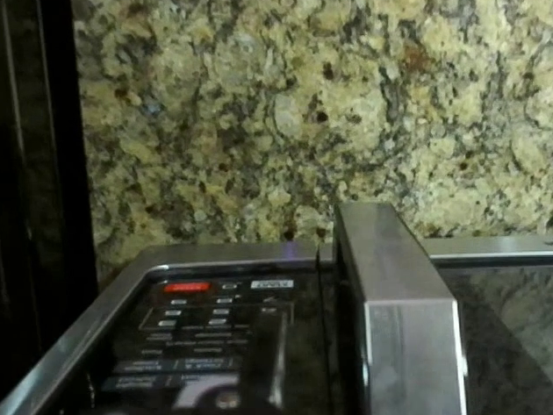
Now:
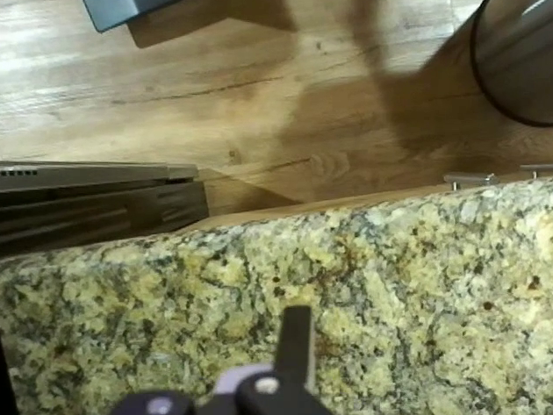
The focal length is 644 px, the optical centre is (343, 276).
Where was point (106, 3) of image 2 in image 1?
out of view
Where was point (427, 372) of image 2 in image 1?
[518, 108]
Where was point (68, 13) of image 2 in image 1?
out of view
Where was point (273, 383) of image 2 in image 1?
on the gripper
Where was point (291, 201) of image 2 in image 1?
hidden
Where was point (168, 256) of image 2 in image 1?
out of view
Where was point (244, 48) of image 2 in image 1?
out of view
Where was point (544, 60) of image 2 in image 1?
out of view
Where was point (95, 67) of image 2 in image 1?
out of view
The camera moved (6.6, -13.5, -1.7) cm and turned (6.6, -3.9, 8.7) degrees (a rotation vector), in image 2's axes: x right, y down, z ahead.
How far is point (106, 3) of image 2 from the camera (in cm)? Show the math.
Match in image 1: out of view, so can't triangulate
Estimated depth ≈ 109.9 cm
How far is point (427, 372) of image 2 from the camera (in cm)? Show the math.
Match in image 1: (518, 108)
Lens distortion: small
Corrected for the turn = (518, 108) rotated by (-6.6, 3.9, -8.7) degrees = (539, 155)
Disparity in y = 155 - 372 = -217 px
Pixels from centre = 155 - 276 = -121 px
Depth = (focal length * move down - pixels from centre * move ahead) / disparity = (644 * (-13.5) - (-121) * (-1.7)) / (-217) = (-8694 - 205.7) / (-217) = -8899.7 / (-217) = 41.0 cm
